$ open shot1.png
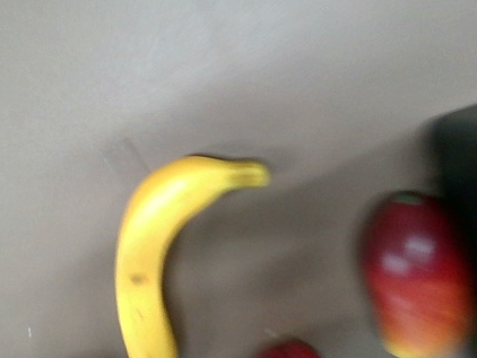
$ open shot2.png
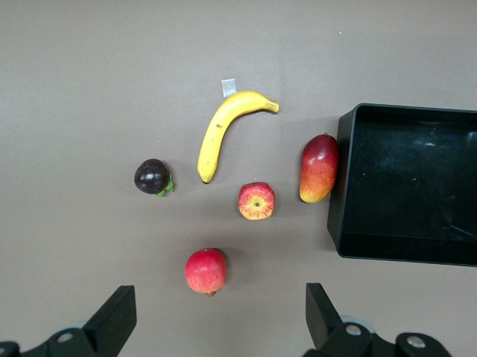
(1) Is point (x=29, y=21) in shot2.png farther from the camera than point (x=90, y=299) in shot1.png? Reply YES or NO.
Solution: YES
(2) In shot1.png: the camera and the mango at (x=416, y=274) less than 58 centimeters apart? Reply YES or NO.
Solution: YES
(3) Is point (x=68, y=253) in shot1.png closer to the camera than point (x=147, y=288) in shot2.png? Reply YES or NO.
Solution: YES
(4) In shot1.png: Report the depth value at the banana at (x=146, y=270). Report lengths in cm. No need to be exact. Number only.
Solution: 29
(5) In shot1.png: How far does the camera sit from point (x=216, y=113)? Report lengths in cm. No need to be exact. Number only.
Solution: 30
